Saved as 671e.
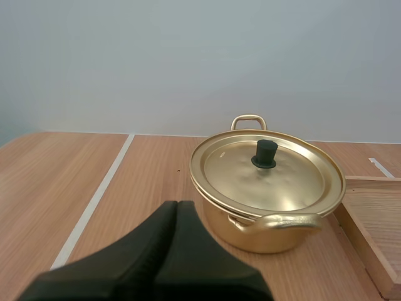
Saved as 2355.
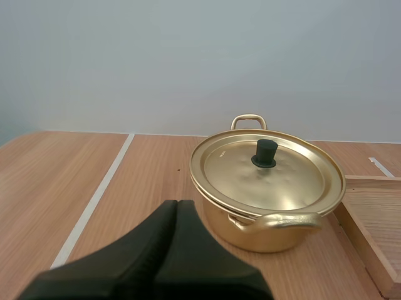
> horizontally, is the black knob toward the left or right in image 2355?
Right
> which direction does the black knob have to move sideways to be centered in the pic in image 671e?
Left
